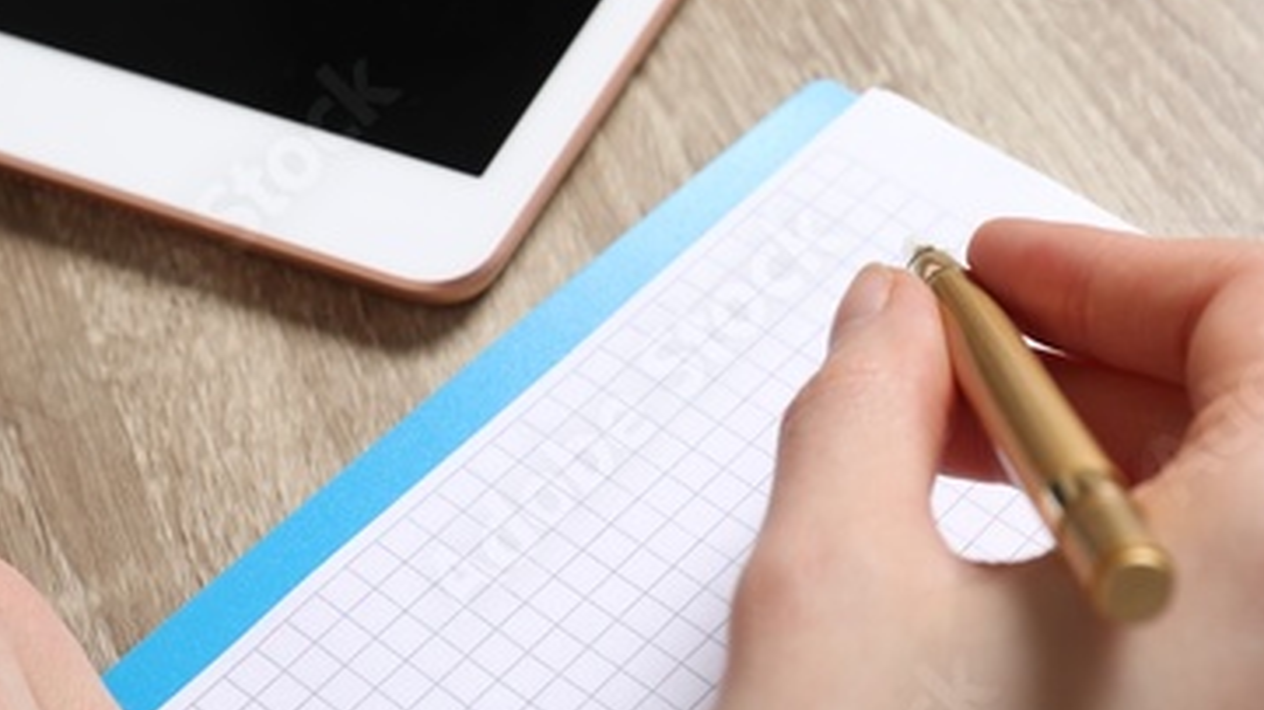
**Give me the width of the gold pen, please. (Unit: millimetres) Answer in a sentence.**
That'd be about 11 mm.

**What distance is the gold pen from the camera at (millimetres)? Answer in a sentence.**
The gold pen sits about 420 mm away.

